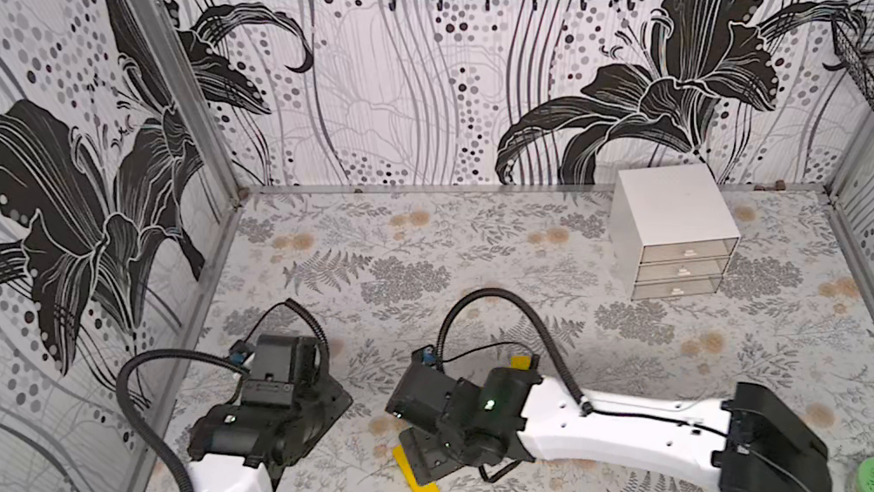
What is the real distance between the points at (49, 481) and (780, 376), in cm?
101.3
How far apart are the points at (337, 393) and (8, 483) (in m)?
0.387
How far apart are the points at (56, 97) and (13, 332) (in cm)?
28.9
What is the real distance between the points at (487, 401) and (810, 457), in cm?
28.0
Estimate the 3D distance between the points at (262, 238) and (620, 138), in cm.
68.9
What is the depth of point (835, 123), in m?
1.166
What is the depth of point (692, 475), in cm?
50.8
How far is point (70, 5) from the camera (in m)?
0.812
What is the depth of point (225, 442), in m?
0.545
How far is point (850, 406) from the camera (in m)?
0.945
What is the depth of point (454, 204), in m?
1.212
